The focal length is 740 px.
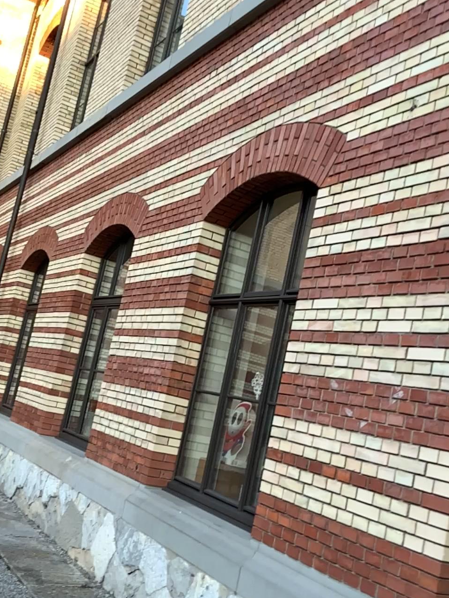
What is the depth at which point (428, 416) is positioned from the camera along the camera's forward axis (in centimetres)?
371

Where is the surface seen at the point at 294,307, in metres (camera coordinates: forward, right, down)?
(4.89, 0.46, 0.06)

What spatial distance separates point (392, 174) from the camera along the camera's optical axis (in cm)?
438

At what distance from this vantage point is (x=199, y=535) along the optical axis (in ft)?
16.4

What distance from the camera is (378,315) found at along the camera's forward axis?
13.8 feet

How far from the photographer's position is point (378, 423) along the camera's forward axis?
3964 millimetres

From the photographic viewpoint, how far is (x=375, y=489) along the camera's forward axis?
384 cm

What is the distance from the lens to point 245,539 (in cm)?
469

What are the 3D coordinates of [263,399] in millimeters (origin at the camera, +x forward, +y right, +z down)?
(4943, 256, 667)

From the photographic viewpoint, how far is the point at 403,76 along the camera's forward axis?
4503 millimetres

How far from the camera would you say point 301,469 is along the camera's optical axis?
4406mm

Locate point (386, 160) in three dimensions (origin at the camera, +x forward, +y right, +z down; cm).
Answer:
(446, 97, -83)
